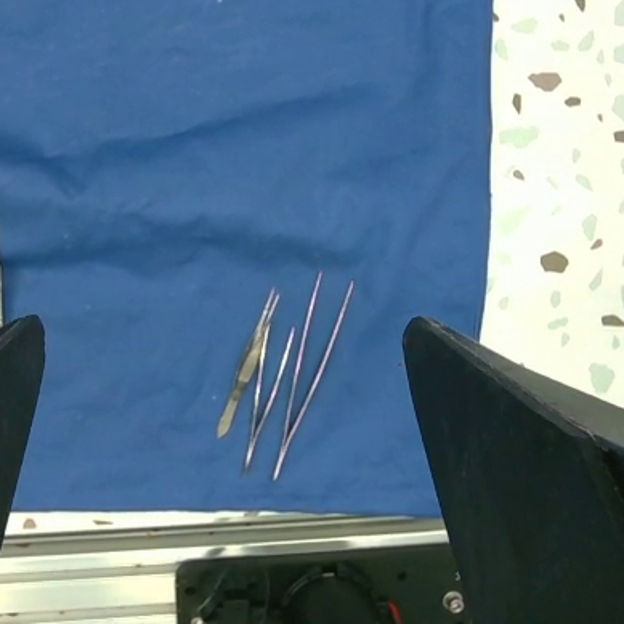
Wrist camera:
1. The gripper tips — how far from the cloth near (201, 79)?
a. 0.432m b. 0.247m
b.
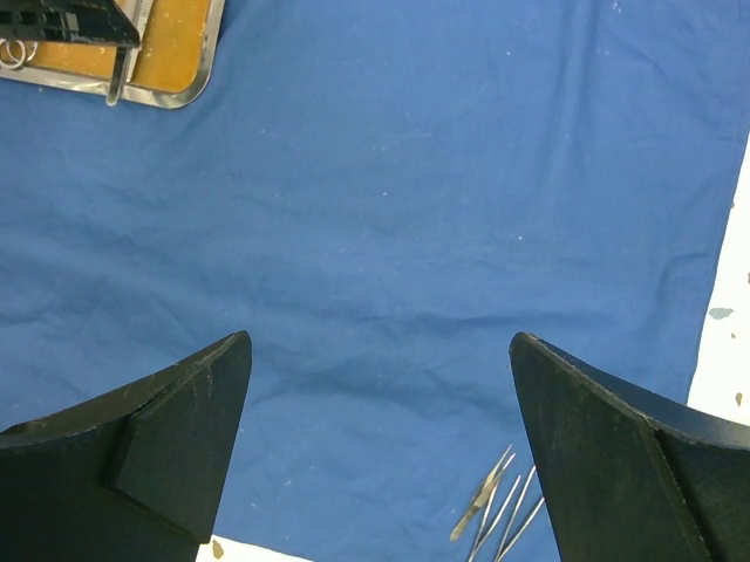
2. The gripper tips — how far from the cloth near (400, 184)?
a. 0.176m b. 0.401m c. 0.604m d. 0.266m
d.
